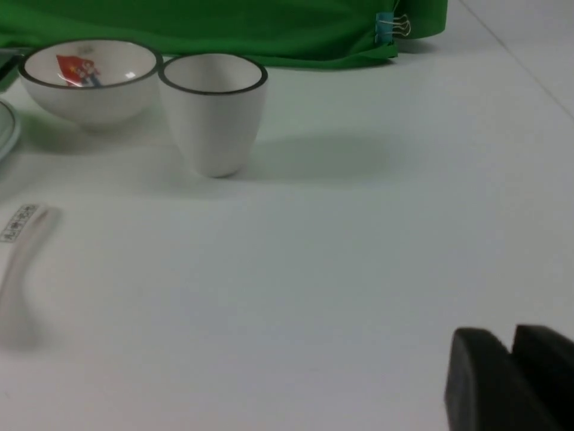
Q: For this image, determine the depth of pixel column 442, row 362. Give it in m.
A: 0.282 m
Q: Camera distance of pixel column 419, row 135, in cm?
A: 50.3 cm
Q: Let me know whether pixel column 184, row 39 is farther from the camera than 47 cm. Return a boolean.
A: true
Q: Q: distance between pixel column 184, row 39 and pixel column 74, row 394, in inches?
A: 18.4 in
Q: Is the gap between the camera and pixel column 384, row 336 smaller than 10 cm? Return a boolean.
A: false
